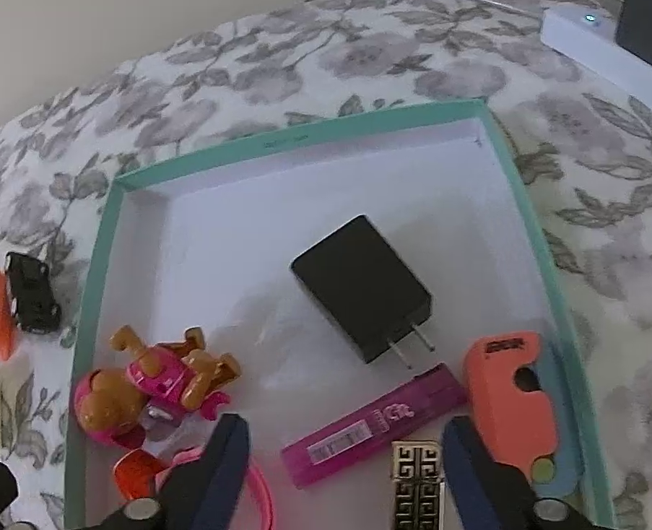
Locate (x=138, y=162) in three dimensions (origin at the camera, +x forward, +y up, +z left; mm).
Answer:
(304, 78, 139)

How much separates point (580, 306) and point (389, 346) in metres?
0.098

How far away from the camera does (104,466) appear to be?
19.0 centimetres

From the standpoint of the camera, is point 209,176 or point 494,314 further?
point 209,176

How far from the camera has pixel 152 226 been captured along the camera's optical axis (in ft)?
0.892

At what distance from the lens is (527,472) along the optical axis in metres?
0.140

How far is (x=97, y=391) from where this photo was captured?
0.576 ft

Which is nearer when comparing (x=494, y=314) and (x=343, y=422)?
(x=343, y=422)

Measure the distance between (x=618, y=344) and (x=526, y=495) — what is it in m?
0.145

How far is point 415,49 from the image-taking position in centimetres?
31.8

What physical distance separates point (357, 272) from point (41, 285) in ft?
0.734

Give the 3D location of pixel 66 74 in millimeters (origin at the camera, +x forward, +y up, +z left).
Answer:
(439, 239, 314)

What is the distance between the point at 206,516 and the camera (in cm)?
7.7

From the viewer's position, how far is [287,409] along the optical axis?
194 mm

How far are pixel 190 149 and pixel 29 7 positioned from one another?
32.8 centimetres

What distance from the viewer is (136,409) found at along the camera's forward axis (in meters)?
0.180

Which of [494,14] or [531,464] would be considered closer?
[531,464]

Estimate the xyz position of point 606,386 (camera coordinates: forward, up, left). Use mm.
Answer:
(169, -53, -129)

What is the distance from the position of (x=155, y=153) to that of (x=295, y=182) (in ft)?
0.398

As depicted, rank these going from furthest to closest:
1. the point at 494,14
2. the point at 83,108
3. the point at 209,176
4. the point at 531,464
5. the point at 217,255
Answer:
1. the point at 83,108
2. the point at 494,14
3. the point at 209,176
4. the point at 217,255
5. the point at 531,464

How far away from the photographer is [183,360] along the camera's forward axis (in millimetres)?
191

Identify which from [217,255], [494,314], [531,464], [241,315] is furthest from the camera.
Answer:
[217,255]

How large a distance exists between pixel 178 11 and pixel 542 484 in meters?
0.513
